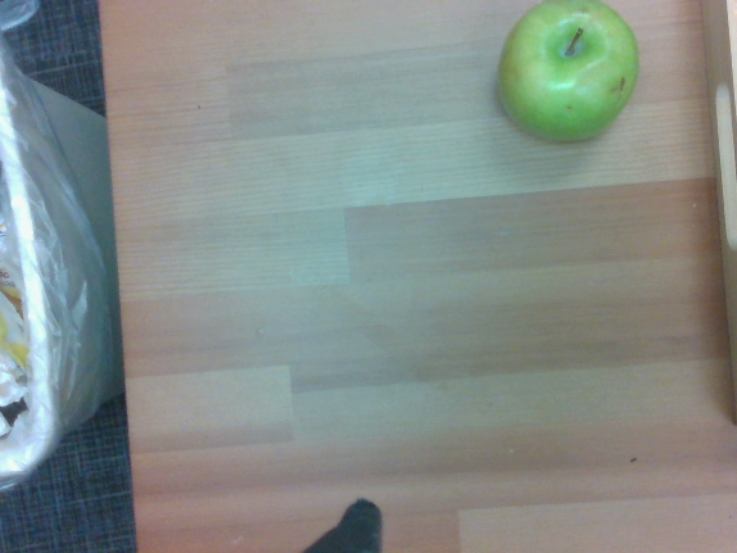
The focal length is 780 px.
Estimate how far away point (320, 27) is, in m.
0.447
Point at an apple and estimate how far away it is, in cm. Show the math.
Position in the image: (569, 62)
Edges: (505, 46), (632, 88)
Size in pixels = sqrt((632 - 505)^2 + (88 - 46)^2) = 134 px
Actual size: about 6.7 cm
Distance = focal length * actual size / size in pixels = 780 * 6.7 / 134 = 39.0 cm
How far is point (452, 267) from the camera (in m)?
0.438
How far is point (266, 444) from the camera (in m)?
0.437
